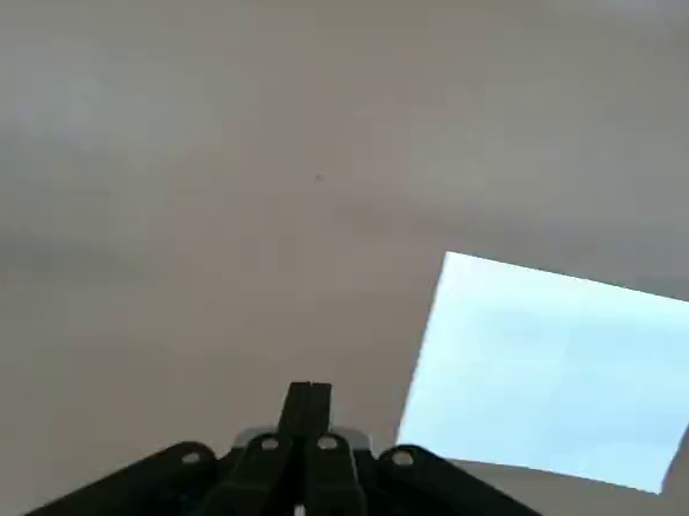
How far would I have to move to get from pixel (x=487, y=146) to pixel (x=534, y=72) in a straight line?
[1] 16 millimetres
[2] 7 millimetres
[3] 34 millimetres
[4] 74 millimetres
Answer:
4
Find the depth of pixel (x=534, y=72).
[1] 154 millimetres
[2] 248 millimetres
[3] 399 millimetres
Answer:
3
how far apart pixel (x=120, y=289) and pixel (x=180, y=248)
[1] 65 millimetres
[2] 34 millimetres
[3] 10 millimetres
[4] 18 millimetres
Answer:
1
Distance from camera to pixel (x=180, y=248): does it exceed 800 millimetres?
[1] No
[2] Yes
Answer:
1
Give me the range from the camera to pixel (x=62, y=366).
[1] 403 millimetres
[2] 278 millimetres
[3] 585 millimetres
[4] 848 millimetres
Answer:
1
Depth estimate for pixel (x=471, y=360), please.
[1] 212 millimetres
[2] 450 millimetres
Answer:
2
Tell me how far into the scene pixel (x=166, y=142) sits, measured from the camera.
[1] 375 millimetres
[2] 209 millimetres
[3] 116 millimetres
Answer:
1
